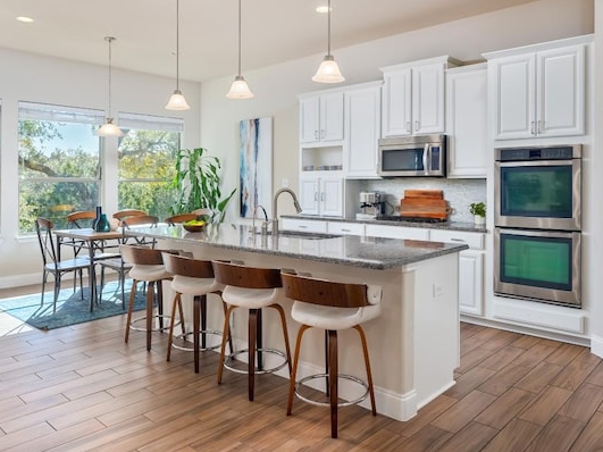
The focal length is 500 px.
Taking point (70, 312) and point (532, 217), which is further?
point (70, 312)

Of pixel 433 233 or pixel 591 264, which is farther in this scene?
pixel 433 233

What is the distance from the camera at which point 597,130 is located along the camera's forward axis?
383 cm

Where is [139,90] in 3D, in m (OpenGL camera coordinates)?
(-2.46, 2.05, -7.48)

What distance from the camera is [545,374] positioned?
3457mm

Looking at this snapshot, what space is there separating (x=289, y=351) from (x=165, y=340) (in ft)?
4.86

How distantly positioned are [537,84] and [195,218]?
3.69 metres

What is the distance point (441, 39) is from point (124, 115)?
461 cm

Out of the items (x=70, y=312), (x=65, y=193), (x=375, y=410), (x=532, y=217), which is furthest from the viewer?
(x=65, y=193)

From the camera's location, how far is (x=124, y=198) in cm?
746

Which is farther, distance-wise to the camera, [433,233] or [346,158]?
[346,158]

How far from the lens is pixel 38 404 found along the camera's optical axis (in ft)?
9.71

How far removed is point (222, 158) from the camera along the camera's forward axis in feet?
26.2

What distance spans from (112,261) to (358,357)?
3448 millimetres

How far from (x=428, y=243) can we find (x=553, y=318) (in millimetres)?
1690

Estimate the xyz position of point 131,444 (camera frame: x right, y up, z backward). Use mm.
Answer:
(-860, -1104, -2495)

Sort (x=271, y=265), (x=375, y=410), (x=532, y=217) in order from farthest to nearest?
(x=532, y=217) → (x=271, y=265) → (x=375, y=410)

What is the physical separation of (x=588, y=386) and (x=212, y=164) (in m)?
6.25

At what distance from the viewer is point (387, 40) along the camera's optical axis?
19.0 feet

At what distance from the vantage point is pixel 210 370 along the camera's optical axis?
3.49 metres

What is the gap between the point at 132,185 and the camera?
7.55 meters

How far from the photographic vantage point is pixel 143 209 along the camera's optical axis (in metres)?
7.73

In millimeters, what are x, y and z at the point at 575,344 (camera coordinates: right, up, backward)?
(2236, -970, -4093)
